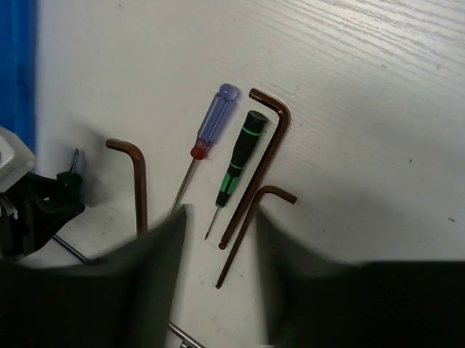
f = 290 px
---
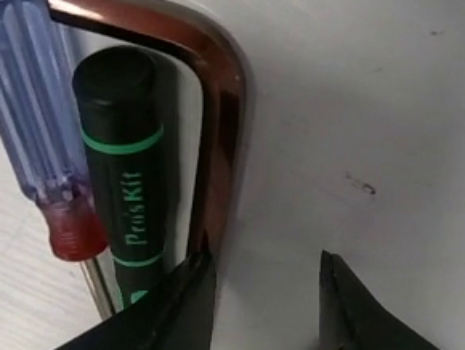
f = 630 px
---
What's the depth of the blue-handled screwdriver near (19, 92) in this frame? approx. 13.2 centimetres
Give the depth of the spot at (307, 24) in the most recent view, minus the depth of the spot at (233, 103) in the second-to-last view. -12.6 centimetres
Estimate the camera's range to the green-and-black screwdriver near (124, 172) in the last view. approx. 13.0 centimetres
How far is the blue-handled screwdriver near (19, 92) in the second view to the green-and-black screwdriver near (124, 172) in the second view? approx. 2.6 centimetres
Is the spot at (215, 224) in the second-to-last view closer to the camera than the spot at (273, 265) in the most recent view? no
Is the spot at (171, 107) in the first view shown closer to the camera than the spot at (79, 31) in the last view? no
